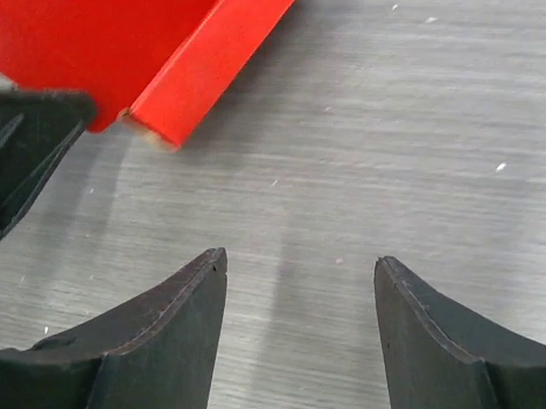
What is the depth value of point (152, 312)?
approximately 3.7 inches
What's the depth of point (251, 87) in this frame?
approximately 10.1 inches
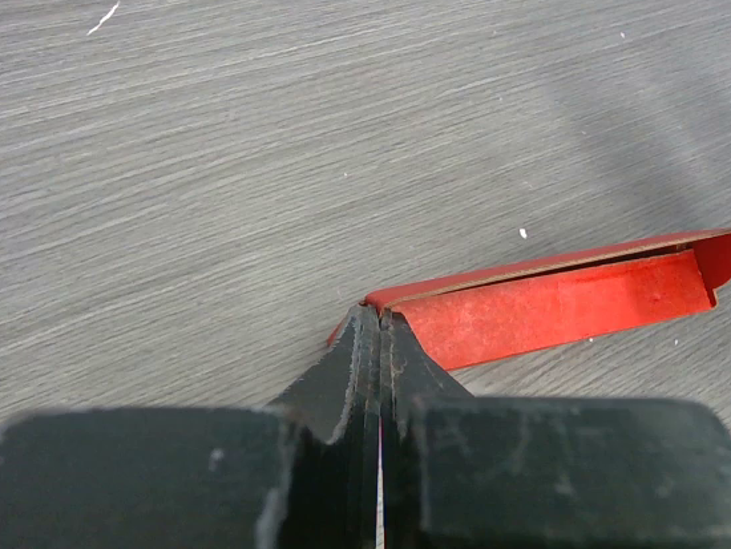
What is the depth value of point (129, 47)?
approximately 10.3 inches
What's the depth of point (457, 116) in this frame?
approximately 11.1 inches
